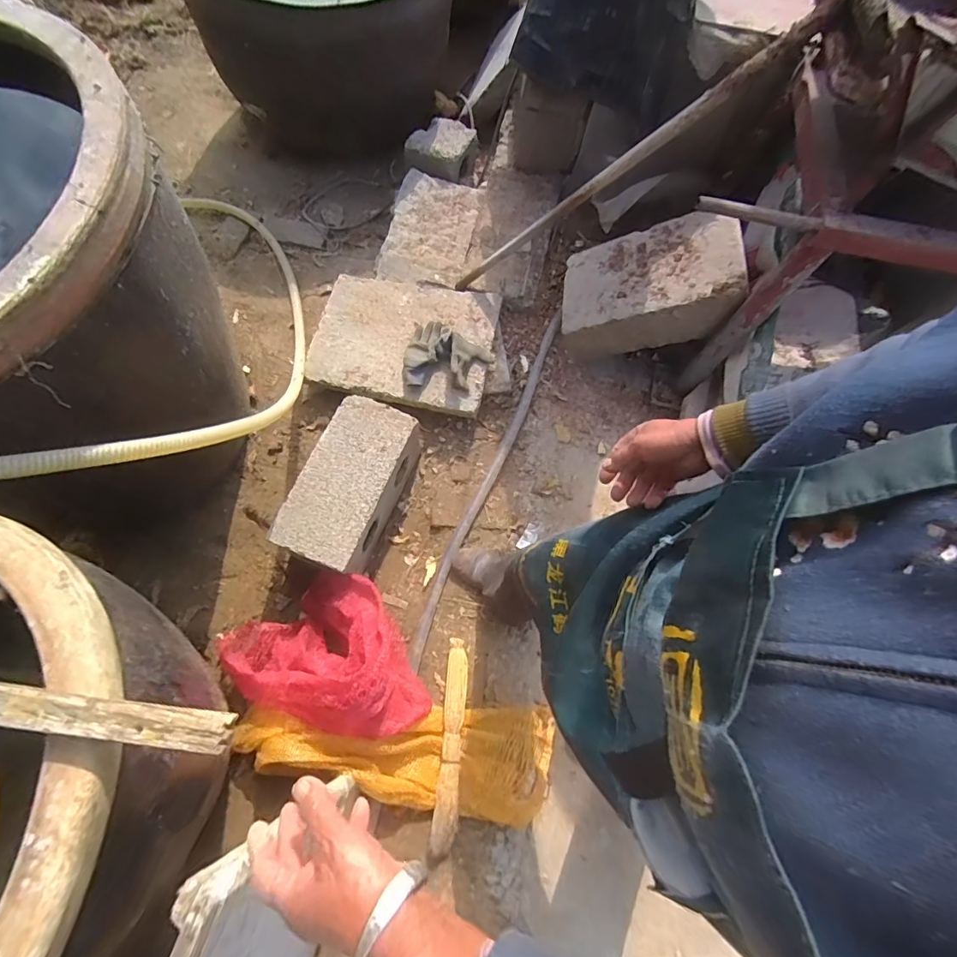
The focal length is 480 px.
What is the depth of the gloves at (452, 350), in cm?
131.1
